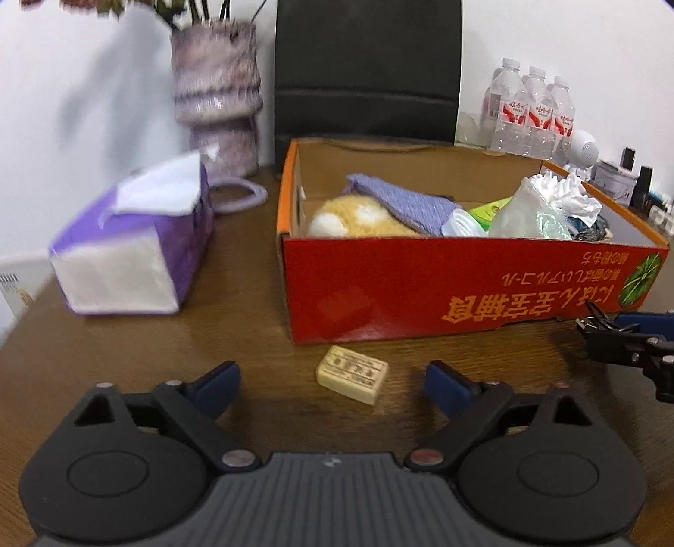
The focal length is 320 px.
How far is it from the surface at [444, 172] over to the surface at [151, 219]? -> ~31.9 centimetres
How far is it from the surface at [97, 301] over to the surface at [100, 87]? -> ~52.3 centimetres
How far is it from the surface at [385, 266] over to the surface at [72, 379]? -> ~20.6 centimetres
Distance from camera: which is greater, the surface at [72, 379] or the surface at [444, 172]? -> the surface at [444, 172]
